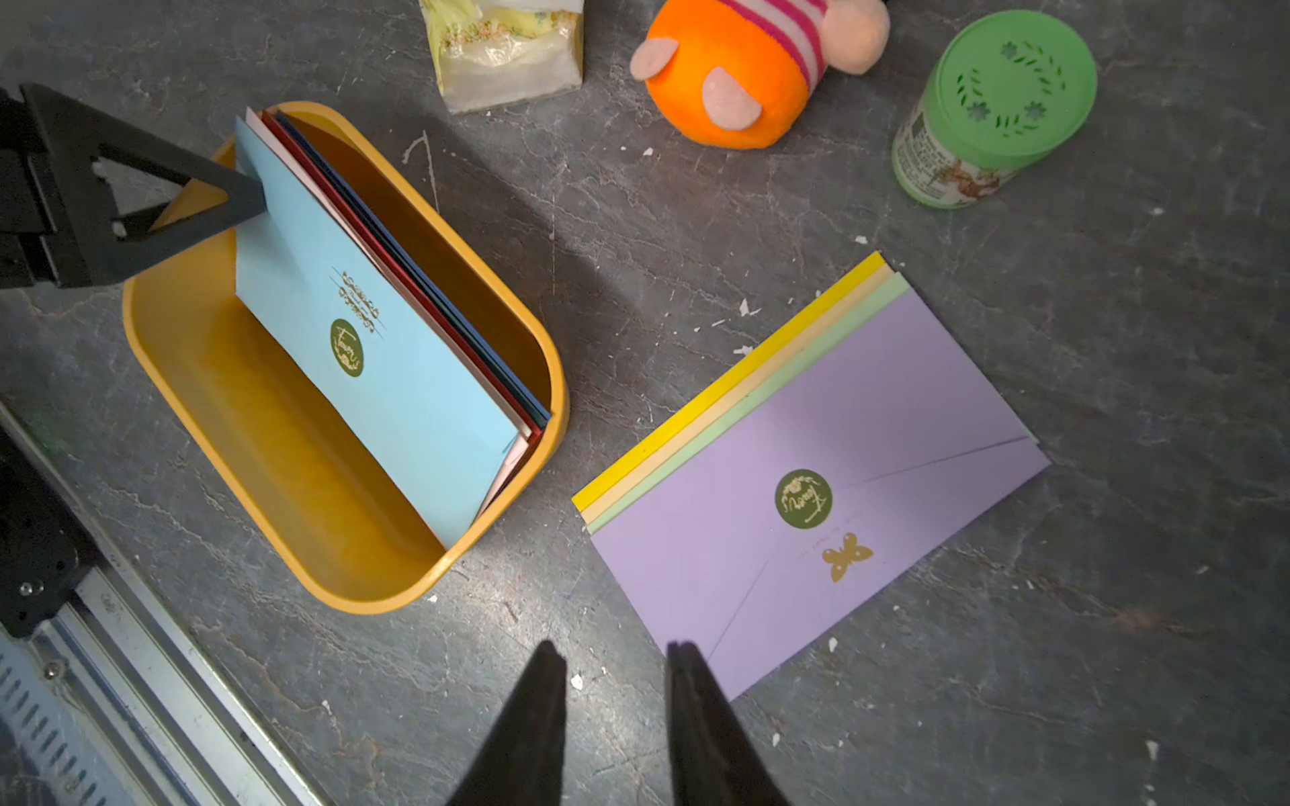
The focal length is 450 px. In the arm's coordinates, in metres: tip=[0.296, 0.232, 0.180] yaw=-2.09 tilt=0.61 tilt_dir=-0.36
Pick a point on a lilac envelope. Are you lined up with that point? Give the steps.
Lilac envelope: at (836, 446)
Going straight down, the gripper lands at: (658, 542)
Error right in the picture ≈ 0.100 m
Error up in the picture ≈ 0.051 m
Picture right, in the arm's axes = (cos(yaw), sin(yaw)) = (cos(-2.09), sin(-2.09)) = (-0.496, -0.868)
Picture up, in the arm's axes = (-sin(yaw), cos(yaw)) = (0.868, -0.496)
Move = error right × picture right + error up × picture up = 0.100 × (-0.496, -0.868) + 0.051 × (0.868, -0.496) = (-0.005, -0.112) m
Goal = tip + move = (0.296, 0.232) + (-0.005, -0.112) = (0.291, 0.120) m
Length of the move = √((-0.005)² + (-0.112)²) = 0.112 m
Lined up (within 0.02 m)? 0.112 ≥ 0.02, so no
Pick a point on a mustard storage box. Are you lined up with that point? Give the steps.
Mustard storage box: at (279, 488)
Going straight down, the gripper lands at: (658, 542)
Error right in the picture ≈ -0.200 m
Error up in the picture ≈ 0.027 m
Picture right, in the arm's axes = (cos(yaw), sin(yaw)) = (cos(-2.09), sin(-2.09)) = (-0.496, -0.868)
Picture up, in the arm's axes = (-sin(yaw), cos(yaw)) = (0.868, -0.496)
Move = error right × picture right + error up × picture up = -0.200 × (-0.496, -0.868) + 0.027 × (0.868, -0.496) = (0.123, 0.160) m
Goal = tip + move = (0.296, 0.232) + (0.123, 0.160) = (0.419, 0.392) m
Length of the move = √(0.123² + 0.160²) = 0.202 m
Lined up (within 0.02 m)? 0.202 ≥ 0.02, so no
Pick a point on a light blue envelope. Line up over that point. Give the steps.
Light blue envelope: at (391, 370)
Going straight down, the gripper lands at: (658, 542)
Error right in the picture ≈ -0.136 m
Error up in the picture ≈ 0.085 m
Picture right, in the arm's axes = (cos(yaw), sin(yaw)) = (cos(-2.09), sin(-2.09)) = (-0.496, -0.868)
Picture up, in the arm's axes = (-sin(yaw), cos(yaw)) = (0.868, -0.496)
Move = error right × picture right + error up × picture up = -0.136 × (-0.496, -0.868) + 0.085 × (0.868, -0.496) = (0.141, 0.076) m
Goal = tip + move = (0.296, 0.232) + (0.141, 0.076) = (0.437, 0.308) m
Length of the move = √(0.141² + 0.076²) = 0.160 m
Lined up before moving (within 0.02 m)? 0.160 ≥ 0.02, so no
